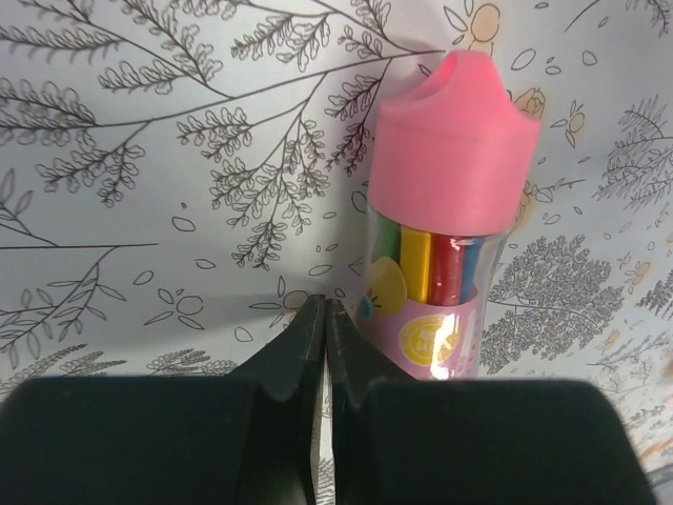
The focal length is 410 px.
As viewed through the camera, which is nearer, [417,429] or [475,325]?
[417,429]

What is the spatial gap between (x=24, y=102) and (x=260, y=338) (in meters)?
0.10

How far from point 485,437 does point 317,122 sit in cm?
10.2

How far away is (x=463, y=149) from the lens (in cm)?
9.8

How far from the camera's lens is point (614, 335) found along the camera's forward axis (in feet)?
0.91

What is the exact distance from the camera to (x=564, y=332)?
24.8 centimetres

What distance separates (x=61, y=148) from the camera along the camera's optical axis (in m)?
0.10

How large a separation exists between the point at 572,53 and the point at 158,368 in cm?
17.9

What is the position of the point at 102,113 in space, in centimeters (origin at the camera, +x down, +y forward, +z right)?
(-3.4, 9.6, -5.3)

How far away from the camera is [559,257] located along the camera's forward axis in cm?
20.3

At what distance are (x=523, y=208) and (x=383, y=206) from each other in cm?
8.9

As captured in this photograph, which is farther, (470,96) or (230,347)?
(230,347)

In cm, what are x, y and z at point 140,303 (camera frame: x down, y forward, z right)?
(1.4, 12.6, -5.8)

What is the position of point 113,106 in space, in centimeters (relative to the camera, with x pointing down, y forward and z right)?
(-3.5, 9.6, -5.1)

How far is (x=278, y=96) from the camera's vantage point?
0.361 ft

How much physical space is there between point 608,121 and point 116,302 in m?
0.20

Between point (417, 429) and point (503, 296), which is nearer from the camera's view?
point (417, 429)

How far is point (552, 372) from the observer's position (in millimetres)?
271

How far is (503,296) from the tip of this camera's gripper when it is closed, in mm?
101

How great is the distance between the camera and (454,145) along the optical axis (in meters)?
0.10

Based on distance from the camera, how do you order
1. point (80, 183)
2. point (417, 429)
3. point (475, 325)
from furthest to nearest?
point (475, 325), point (80, 183), point (417, 429)

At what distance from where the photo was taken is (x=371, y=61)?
11.5 centimetres

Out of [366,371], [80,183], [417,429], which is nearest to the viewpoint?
[417,429]

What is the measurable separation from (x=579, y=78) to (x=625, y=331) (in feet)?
0.70

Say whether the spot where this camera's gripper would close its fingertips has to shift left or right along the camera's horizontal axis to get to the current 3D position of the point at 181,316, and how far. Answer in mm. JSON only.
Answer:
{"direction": "left", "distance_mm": 47}

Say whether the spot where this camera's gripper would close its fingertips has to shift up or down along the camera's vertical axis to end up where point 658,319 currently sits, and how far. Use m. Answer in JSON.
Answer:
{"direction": "down", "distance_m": 0.028}

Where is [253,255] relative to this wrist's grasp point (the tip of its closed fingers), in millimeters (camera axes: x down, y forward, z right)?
(-18, -16, -23)
